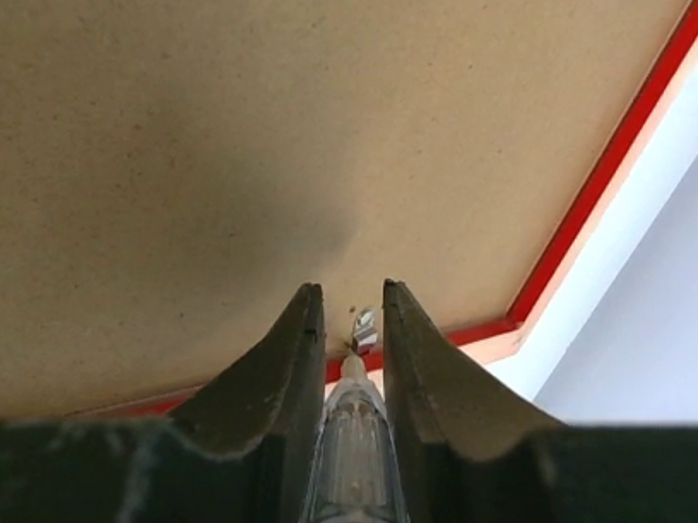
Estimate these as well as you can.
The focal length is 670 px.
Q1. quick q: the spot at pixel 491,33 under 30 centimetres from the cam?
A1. yes

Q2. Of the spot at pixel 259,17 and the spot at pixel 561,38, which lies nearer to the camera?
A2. the spot at pixel 259,17

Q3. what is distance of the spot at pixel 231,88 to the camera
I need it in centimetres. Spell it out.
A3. twelve centimetres

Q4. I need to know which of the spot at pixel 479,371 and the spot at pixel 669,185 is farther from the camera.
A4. the spot at pixel 669,185

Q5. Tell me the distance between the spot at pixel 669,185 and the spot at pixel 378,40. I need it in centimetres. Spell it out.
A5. thirty-two centimetres

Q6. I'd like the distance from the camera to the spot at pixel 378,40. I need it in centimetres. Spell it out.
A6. thirteen centimetres

